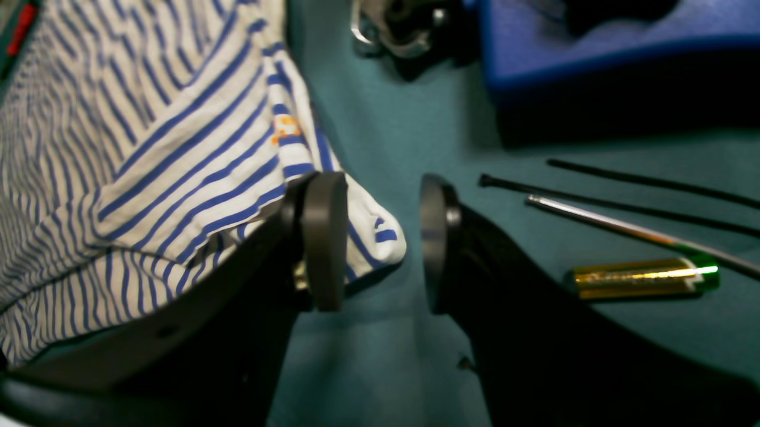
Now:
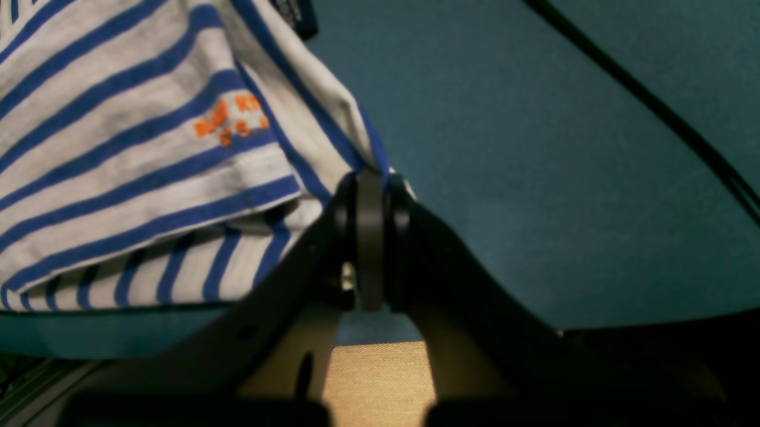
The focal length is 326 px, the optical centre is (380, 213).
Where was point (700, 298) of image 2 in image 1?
out of view
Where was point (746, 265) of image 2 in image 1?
out of view
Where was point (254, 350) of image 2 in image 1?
on the gripper
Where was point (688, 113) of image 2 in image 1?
out of view
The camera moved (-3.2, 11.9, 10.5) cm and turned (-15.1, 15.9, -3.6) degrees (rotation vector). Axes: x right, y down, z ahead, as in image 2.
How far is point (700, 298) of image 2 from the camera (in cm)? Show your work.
Match in image 1: out of view, so can't triangulate
Estimated depth: about 12.0 cm
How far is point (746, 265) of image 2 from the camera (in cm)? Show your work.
Match in image 1: out of view, so can't triangulate
Estimated depth: about 11.5 cm
